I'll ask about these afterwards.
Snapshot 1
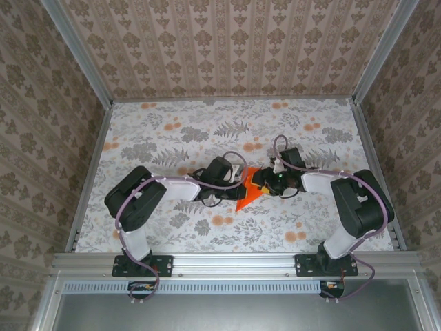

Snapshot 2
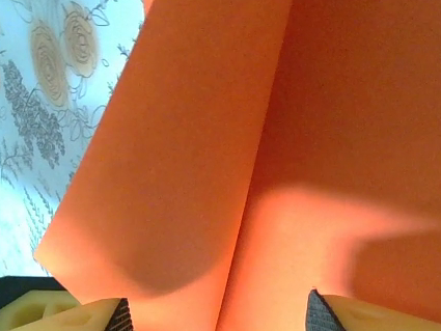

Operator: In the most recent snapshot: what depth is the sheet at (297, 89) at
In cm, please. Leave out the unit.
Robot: 9.0
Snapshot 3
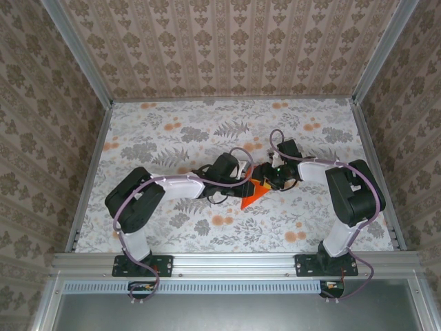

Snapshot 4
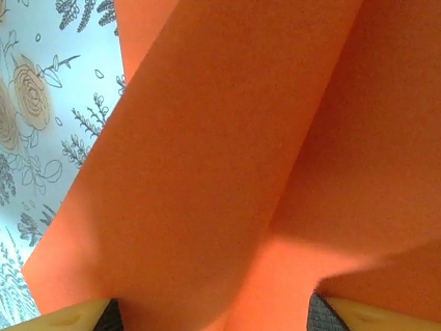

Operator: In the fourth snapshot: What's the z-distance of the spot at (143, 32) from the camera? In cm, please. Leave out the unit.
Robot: 9.6
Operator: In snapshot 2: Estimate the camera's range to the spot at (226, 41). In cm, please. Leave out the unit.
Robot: 7.7
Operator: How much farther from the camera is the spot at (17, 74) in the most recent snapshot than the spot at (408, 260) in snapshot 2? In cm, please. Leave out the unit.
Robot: 7.6
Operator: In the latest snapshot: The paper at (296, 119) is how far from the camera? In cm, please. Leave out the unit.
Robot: 7.0
